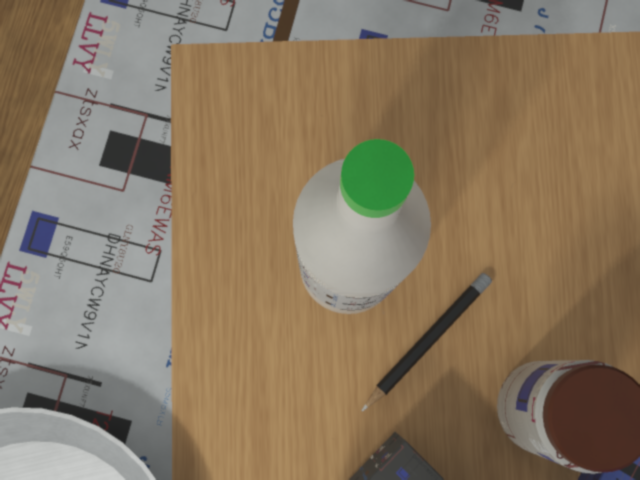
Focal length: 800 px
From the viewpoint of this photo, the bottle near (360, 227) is 37.0 centimeters away.
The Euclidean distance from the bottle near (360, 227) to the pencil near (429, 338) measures 25.9 centimeters.
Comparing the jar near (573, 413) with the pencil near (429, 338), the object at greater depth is the pencil.
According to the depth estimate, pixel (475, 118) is 64.4 centimeters from the camera.
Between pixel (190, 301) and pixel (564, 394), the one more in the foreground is pixel (564, 394).
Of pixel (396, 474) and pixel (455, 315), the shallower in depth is pixel (396, 474).
